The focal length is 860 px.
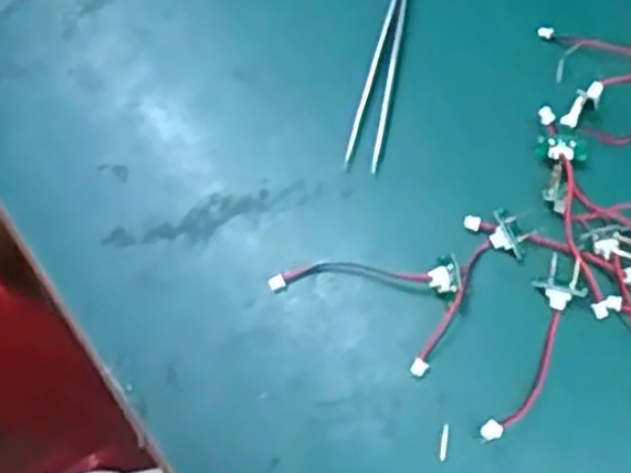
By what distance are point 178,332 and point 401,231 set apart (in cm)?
7.8

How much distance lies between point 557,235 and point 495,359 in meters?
0.044

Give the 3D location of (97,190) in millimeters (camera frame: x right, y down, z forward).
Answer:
(-75, -17, 306)

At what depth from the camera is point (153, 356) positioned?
0.936ft

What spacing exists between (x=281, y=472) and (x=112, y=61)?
0.162 meters

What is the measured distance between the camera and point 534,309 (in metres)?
0.268

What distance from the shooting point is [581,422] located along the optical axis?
256 millimetres

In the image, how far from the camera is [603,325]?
264 mm

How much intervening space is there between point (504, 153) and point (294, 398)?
0.105 m

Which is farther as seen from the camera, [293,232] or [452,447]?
[293,232]

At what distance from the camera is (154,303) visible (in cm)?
29.1

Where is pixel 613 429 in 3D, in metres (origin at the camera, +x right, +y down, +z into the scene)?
(0.088, 0.056, 0.253)

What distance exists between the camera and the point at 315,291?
28.3cm

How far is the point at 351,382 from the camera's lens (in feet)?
0.890

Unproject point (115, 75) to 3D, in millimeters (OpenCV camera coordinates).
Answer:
(-74, -60, 322)

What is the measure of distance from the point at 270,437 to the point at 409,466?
4.3 cm

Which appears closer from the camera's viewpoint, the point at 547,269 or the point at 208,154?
the point at 547,269

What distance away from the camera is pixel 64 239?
30.1 cm

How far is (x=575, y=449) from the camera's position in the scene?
25.4 centimetres

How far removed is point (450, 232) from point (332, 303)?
0.044 metres

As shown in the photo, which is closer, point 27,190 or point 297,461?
point 297,461
